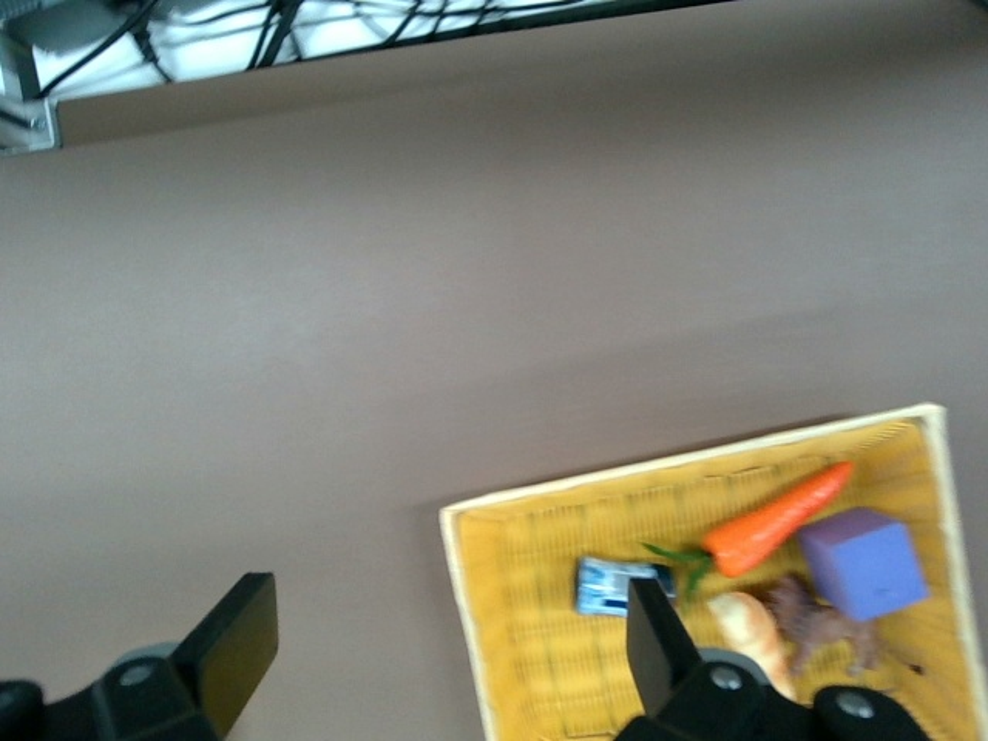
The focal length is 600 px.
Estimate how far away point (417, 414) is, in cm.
53.2
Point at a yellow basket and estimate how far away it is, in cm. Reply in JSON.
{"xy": [550, 664], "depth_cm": 52.9}
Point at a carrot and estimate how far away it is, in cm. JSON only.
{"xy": [738, 544], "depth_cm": 48.3}
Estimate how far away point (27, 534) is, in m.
0.559
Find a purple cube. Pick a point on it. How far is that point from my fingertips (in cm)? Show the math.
Where the fingertips would meet: pixel (458, 590), depth ≈ 16.4 cm
Purple cube: pixel (859, 551), depth ≈ 45.3 cm
Ahead = object depth − fingertip depth = 45.3 − 16.4 = 28.9 cm
Right of the fingertips ≈ 28.7 cm
Down from the fingertips ≈ 7.7 cm
Straight-line distance = √(ahead² + right² + down²) = √(28.9² + 28.7² + 7.7²) = 41.5 cm
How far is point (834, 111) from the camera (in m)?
0.506
